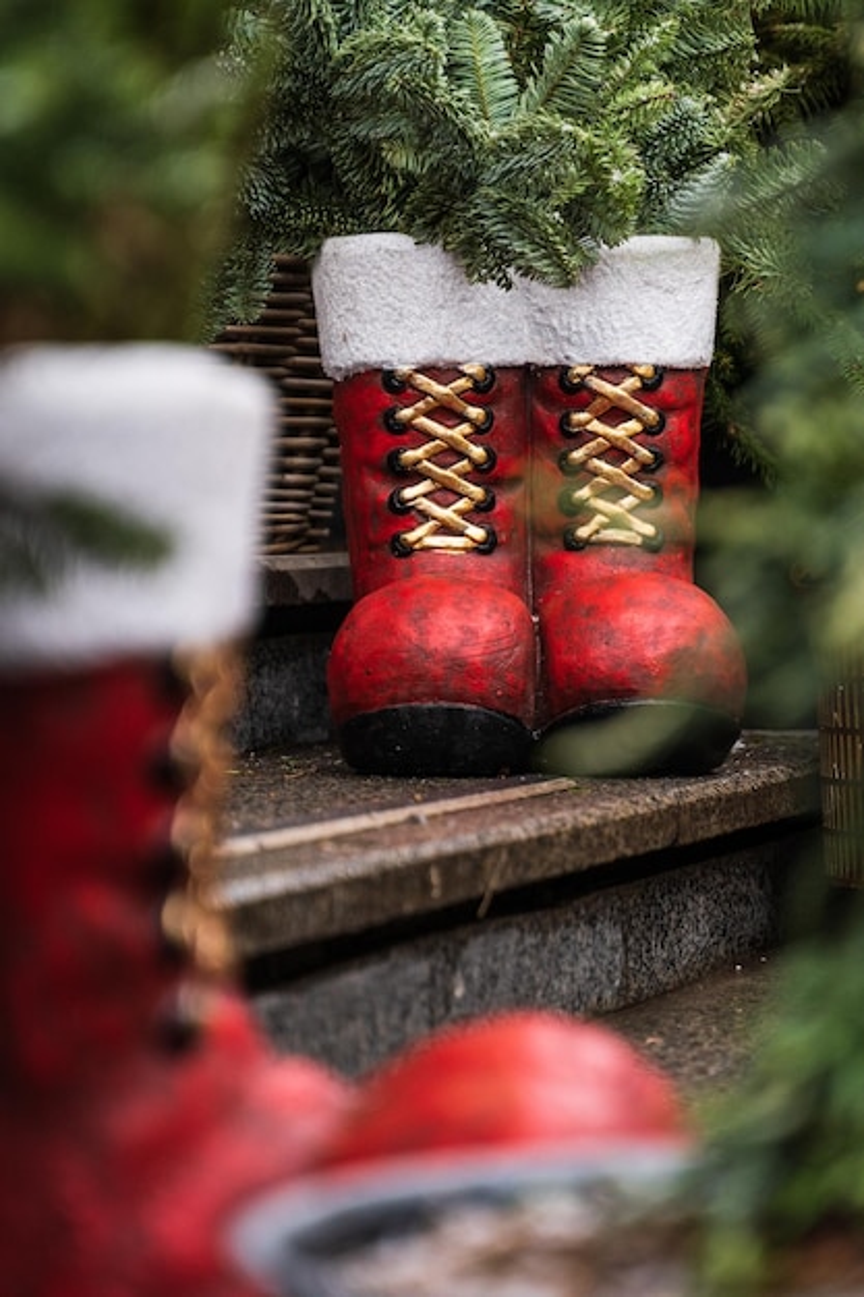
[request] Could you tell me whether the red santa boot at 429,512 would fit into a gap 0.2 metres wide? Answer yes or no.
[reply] Yes
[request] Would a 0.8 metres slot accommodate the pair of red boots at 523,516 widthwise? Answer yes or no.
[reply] Yes
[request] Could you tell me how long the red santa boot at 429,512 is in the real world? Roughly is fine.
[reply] 0.4 metres
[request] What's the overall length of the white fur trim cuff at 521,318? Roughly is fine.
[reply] 0.3 metres
